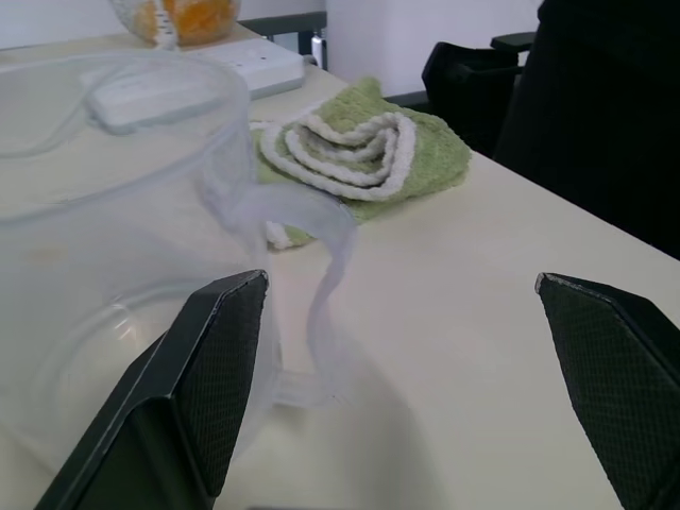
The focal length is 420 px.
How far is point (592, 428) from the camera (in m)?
0.077
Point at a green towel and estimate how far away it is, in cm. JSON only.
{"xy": [374, 153], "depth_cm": 25.2}
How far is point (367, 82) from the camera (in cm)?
28.4
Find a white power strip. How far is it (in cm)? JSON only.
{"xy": [272, 69], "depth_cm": 37.3}
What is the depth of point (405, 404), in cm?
15.6
